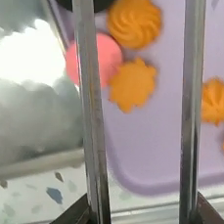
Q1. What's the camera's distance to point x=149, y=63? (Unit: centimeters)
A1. 30.3 centimeters

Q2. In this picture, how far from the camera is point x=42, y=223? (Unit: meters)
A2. 0.397 meters

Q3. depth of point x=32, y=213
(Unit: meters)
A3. 0.392 meters

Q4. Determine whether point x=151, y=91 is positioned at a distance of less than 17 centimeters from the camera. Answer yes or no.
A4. no

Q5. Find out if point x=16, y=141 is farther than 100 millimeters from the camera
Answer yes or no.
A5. yes

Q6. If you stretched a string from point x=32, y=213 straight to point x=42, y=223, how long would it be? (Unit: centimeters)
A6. 1.5 centimeters

